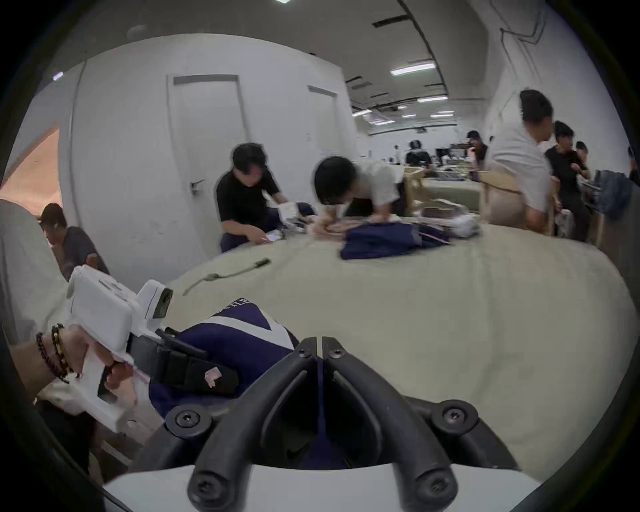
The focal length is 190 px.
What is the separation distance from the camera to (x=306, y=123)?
7.672 feet

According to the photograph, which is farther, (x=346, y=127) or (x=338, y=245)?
(x=346, y=127)

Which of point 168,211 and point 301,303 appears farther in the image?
point 168,211

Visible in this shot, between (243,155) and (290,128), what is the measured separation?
172.1cm

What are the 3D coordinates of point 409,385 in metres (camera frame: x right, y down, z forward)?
(0.133, 0.191, 0.219)

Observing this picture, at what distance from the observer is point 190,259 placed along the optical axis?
1.510 m

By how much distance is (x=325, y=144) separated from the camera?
2816 millimetres

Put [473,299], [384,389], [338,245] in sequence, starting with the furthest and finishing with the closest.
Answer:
1. [338,245]
2. [473,299]
3. [384,389]

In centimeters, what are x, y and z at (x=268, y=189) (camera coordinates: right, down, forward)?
(-35.8, -46.7, 123.7)

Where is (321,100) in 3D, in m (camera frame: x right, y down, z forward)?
(0.020, -2.701, 2.549)

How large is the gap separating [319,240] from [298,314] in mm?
490

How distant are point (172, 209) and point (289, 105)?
2.036 m

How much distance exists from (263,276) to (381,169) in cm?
75.5

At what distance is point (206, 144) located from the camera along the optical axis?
1464 millimetres

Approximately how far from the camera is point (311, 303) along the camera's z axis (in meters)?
0.460

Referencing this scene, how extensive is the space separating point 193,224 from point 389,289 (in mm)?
1766

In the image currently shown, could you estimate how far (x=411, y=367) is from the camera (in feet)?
0.808

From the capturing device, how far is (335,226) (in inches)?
38.56

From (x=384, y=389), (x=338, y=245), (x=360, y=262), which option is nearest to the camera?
(x=384, y=389)

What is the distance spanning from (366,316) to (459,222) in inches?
21.13

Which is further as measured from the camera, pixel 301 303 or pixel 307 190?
pixel 307 190

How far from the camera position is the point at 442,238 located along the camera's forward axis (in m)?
0.574

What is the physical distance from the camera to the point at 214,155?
1.572 meters
